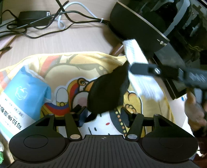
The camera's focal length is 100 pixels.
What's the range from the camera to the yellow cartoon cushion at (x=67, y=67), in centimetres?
19.2 centimetres

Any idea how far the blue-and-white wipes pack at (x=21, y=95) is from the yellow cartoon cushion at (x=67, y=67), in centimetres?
11.8 centimetres

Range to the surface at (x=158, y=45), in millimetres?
216 millimetres

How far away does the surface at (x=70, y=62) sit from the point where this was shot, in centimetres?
20.1 centimetres

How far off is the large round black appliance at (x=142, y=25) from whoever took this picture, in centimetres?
18.0 centimetres

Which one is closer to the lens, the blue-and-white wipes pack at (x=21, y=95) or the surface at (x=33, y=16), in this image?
The blue-and-white wipes pack at (x=21, y=95)

